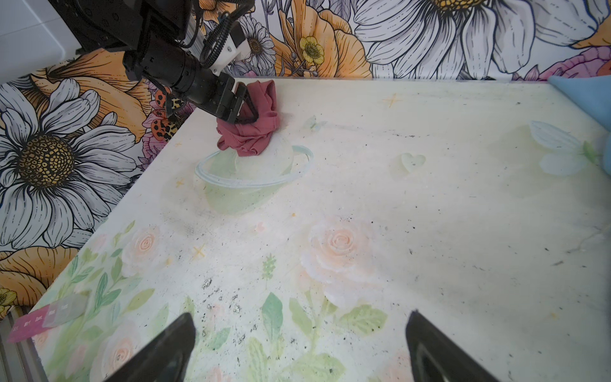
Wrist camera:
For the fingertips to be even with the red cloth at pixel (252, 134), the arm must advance 368 mm.
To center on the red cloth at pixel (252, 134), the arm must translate left.
